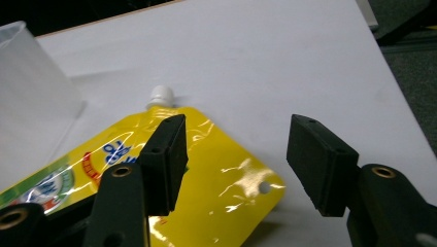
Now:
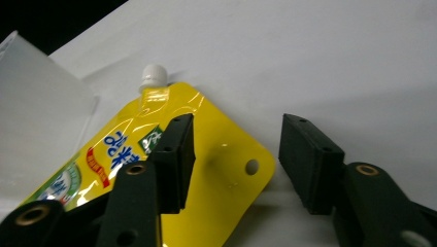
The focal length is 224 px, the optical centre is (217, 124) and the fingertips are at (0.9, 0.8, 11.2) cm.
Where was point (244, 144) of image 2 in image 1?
[255, 169]
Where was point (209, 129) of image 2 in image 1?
[220, 152]
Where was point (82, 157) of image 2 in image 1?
[79, 162]
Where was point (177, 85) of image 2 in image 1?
[186, 109]
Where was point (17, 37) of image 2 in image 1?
[24, 29]
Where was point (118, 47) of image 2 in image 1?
[112, 58]
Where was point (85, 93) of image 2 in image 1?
[74, 95]
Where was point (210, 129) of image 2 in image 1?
[221, 152]
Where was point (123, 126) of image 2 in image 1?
[124, 136]
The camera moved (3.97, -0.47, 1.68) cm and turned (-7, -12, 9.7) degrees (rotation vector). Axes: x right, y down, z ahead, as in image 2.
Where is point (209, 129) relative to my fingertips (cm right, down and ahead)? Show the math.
In image 1: (220, 152)
Lens distortion: small
With the camera's turn undone = (220, 152) rotated by (7, 12, -9.7) degrees = (270, 120)
Disparity in x = 270 - 209 = 61 px
Pixels from centre = 270 - 217 = 53 px
Depth = (focal length × move right - pixels from centre × move ahead) / disparity = (224 × 3.97 - 53 × 1.68) / 61 = (889.28 - 89.04) / 61 = 800.24 / 61 = 13.1 cm
Right of the camera = (x - centre x) × depth / focal length = (209 - 217) × 13.1 / 224 = -0.5 cm
Down from the camera = (y - centre y) × depth / focal length = (129 - 124) × 13.1 / 224 = 0.3 cm
From the fingertips = (right, down, depth) - fingertips = (-0.5, 0.3, 13.1) - (0.9, 0.8, 11.2) = (-1.4, -0.5, 1.9) cm
Between the fingers? no
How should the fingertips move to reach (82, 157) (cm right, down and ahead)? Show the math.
In image 1: (79, 162)
Lens distortion: small
With the camera's turn undone = (79, 162) rotated by (7, 12, -9.7) degrees = (144, 149)
Disparity in x = 144 - 82 = 62 px
Pixels from centre = 144 - 217 = -73 px
Depth = (focal length × move right - pixels from centre × move ahead) / disparity = (224 × 3.97 - (-73) × 1.68) / 62 = (889.28 - (-122.64)) / 62 = 1011.92 / 62 = 16.3 cm
Right of the camera = (x - centre x) × depth / focal length = (82 - 217) × 16.3 / 224 = -9.8 cm
Down from the camera = (y - centre y) × depth / focal length = (157 - 124) × 16.3 / 224 = 2.4 cm
From the fingertips = (right, down, depth) - fingertips = (-9.8, 2.4, 16.3) - (0.9, 0.8, 11.2) = (-10.7, 1.6, 5.1) cm
Between the fingers? no
